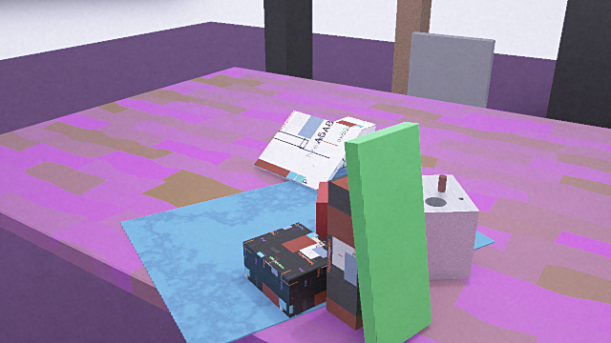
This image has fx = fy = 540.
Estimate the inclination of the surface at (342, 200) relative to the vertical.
0°
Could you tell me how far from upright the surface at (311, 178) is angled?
53°
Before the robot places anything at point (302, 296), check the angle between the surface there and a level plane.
90°
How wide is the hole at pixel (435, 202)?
22mm
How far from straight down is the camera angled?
66°
